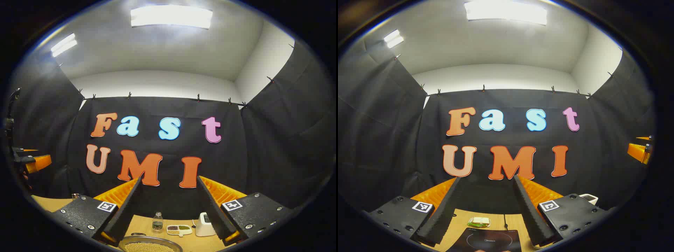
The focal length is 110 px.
Q: What's the depth of the spot at (x=432, y=61) in this frame? (in centimetres) A rough figure will do.
A: 162 cm.
Q: Would you say the spot at (x=470, y=69) lies more than 300 cm from where the camera is? Answer yes or no.
A: No.
Q: Which is closer to where the photo was taken from, the spot at (x=415, y=185) or the spot at (x=432, y=52)?
A: The spot at (x=415, y=185).
